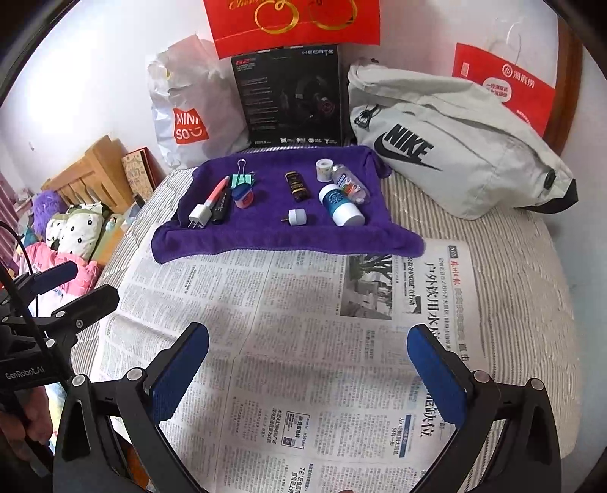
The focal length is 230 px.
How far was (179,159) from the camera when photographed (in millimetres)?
464

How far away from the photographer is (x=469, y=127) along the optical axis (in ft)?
0.767

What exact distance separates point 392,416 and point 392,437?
24 mm

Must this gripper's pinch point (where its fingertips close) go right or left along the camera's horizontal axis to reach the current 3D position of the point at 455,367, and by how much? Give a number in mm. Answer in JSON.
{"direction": "right", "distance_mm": 55}

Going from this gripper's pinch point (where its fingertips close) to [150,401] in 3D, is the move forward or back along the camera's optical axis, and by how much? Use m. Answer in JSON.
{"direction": "back", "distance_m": 0.075}

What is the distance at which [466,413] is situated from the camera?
5.0cm

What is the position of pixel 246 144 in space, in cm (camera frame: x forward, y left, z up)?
(49.6, 14.9, 27.0)

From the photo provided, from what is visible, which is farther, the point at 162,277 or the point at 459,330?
the point at 162,277

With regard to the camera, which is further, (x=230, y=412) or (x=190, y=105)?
(x=190, y=105)

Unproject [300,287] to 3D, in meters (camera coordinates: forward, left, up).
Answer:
(0.284, 0.010, -0.037)

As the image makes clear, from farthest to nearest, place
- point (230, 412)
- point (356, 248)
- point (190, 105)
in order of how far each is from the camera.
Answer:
point (190, 105), point (356, 248), point (230, 412)

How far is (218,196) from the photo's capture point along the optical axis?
0.397 metres

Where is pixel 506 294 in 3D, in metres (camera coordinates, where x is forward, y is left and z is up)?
(0.237, -0.278, -0.052)

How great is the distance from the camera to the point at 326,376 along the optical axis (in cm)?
20.8

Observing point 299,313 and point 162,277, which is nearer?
point 299,313

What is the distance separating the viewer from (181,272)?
317 mm

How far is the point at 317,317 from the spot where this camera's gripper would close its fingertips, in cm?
13.4

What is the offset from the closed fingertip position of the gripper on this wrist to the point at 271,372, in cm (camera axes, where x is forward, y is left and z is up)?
(8.7, 3.9, -8.1)

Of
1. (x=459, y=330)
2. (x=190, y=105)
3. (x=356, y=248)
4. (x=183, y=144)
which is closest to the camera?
(x=459, y=330)

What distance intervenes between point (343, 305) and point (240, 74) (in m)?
0.466

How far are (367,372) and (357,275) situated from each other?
12.3 centimetres

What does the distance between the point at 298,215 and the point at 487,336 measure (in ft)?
0.983

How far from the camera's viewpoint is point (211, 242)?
1.034 ft

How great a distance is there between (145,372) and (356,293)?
0.783 feet

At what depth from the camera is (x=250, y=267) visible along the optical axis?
310 millimetres

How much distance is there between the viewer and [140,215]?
1.390ft

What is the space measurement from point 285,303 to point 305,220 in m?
0.120
